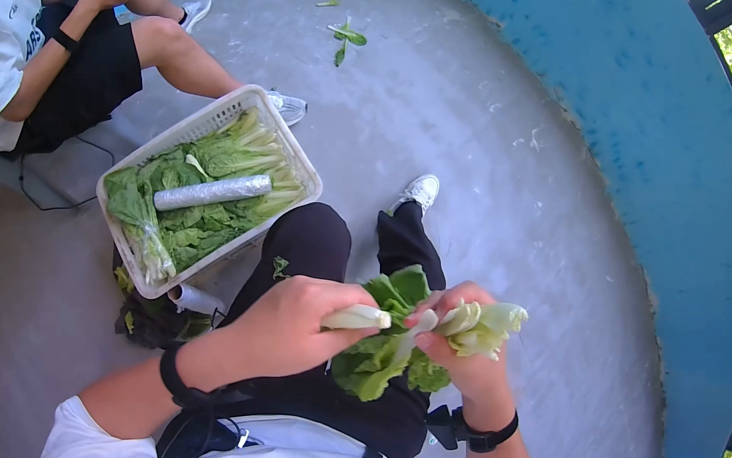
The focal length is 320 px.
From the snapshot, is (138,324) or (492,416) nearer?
(492,416)

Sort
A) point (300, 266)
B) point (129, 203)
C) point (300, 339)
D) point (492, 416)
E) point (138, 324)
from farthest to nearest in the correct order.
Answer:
point (138, 324)
point (129, 203)
point (300, 266)
point (492, 416)
point (300, 339)

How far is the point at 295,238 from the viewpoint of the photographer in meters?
0.491

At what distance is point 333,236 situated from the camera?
516mm

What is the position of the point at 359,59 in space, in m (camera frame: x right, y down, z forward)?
(-0.010, -0.667, 1.136)

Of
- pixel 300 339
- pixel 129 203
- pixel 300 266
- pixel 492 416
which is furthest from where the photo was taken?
pixel 129 203

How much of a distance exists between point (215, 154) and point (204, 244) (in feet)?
0.780

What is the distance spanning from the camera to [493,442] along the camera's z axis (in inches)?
11.16

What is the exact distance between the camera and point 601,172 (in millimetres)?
1451

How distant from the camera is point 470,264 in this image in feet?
3.780

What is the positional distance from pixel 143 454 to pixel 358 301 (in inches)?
11.37

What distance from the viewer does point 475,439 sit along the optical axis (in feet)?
0.944

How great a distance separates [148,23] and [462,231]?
45.40 inches

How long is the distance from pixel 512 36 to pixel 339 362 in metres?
1.782

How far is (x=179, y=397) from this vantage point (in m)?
0.228

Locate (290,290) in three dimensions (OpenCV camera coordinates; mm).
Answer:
(-62, 51, 255)

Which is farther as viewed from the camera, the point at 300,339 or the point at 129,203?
the point at 129,203

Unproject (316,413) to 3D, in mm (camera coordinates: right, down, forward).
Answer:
(-65, 265, 402)

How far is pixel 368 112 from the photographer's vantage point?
1133 millimetres

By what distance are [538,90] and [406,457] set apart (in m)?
1.716

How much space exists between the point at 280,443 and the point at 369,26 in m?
1.431

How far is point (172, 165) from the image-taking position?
0.712 metres
